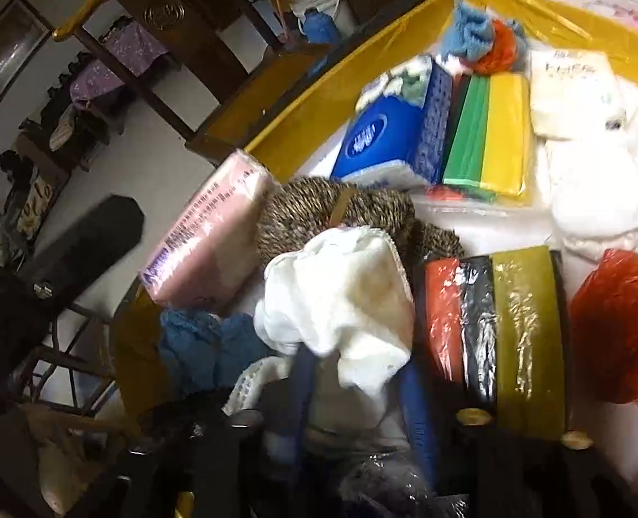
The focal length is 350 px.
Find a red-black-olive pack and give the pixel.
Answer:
(499, 323)

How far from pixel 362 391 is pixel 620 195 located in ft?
0.33

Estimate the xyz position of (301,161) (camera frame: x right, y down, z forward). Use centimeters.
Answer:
(-1.0, -5.0, 17.5)

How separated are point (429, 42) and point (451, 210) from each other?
0.13 metres

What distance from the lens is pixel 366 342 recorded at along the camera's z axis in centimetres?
8.7

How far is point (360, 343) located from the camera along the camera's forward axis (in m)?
0.09

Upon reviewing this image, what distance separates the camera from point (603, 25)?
83mm

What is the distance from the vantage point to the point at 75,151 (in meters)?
2.61

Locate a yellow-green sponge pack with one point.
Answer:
[487, 143]

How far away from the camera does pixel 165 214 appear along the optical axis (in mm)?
1632

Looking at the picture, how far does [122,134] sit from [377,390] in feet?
10.75

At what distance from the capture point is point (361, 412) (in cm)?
8.6

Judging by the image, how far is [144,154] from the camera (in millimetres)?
2116

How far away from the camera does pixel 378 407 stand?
0.09 metres

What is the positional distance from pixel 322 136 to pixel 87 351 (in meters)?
1.95

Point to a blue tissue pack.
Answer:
[386, 143]

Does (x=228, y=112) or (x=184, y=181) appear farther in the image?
(x=184, y=181)

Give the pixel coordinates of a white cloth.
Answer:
(341, 295)

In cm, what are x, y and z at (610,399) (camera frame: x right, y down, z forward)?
(8.2, 4.1, 6.7)
